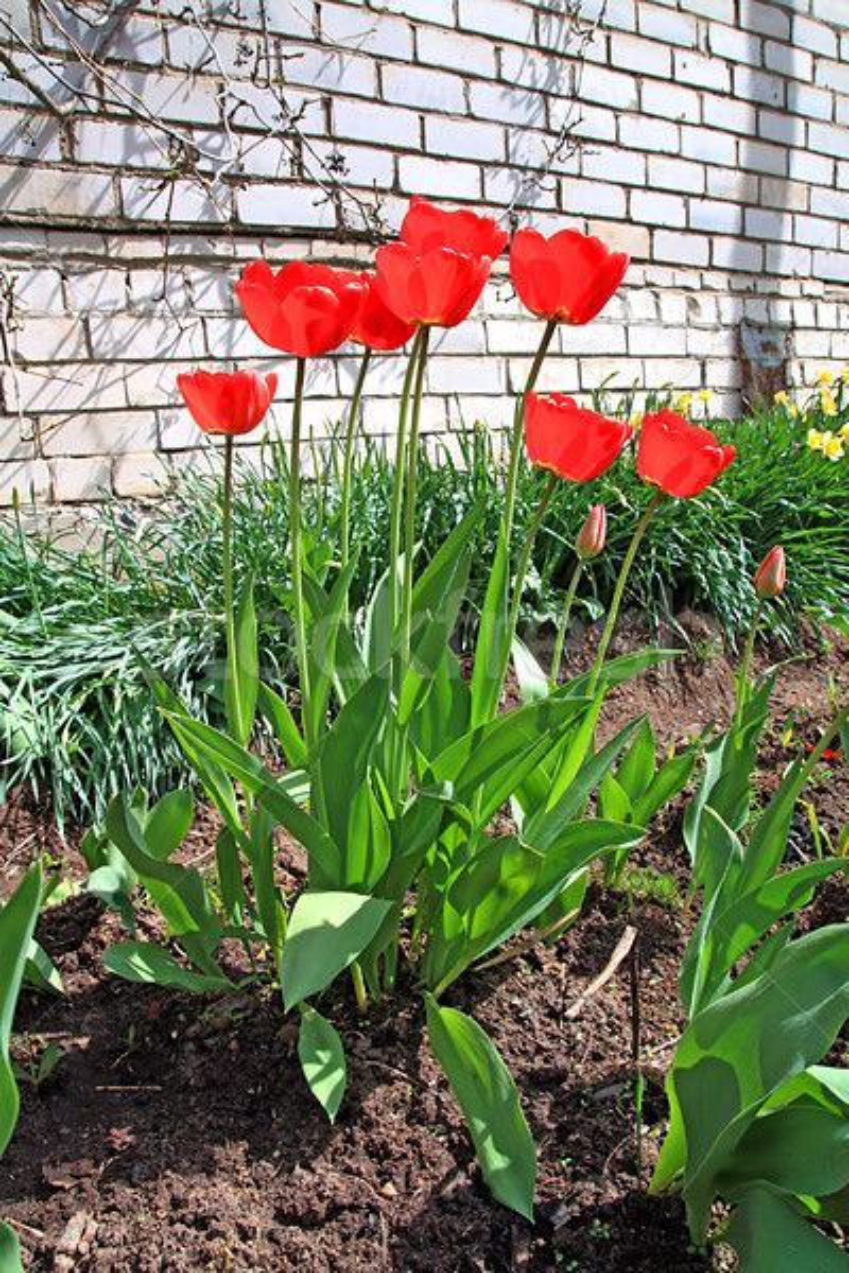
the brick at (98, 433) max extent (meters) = 0.21
